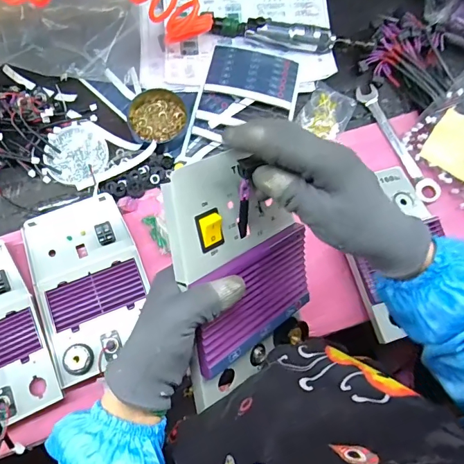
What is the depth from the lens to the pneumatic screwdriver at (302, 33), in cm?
71.4
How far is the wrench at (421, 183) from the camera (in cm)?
66.4
